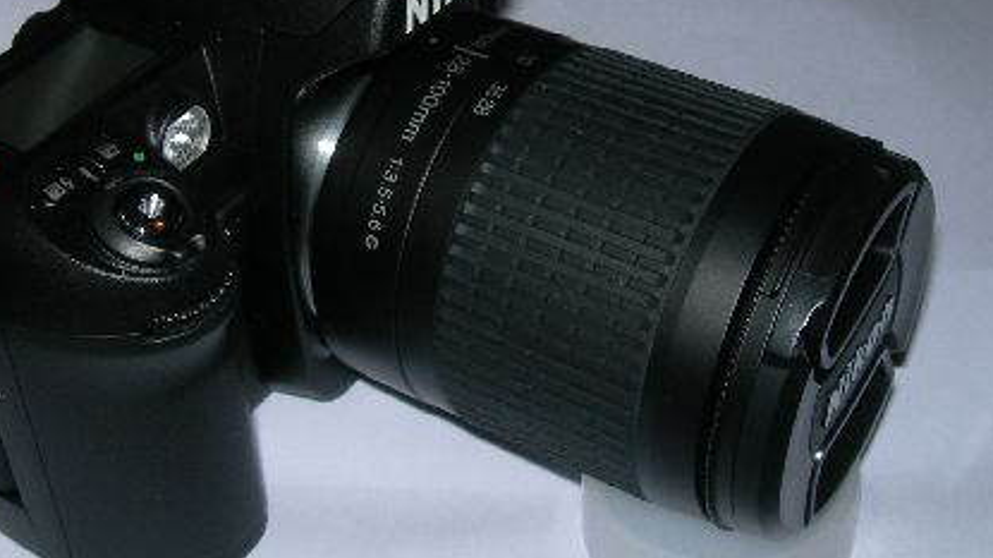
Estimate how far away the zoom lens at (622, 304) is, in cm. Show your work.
Endpoints: (323, 171), (901, 363)
Real size ≈ 10.2 cm
Size in the image = sqrt((901 - 323)^2 + (363 - 171)^2) = 609 px
Focal length ≈ 1680 px
Distance from the camera = focal length * real size / size in the image = 1680 * 10.2 / 609 = 28.1 cm
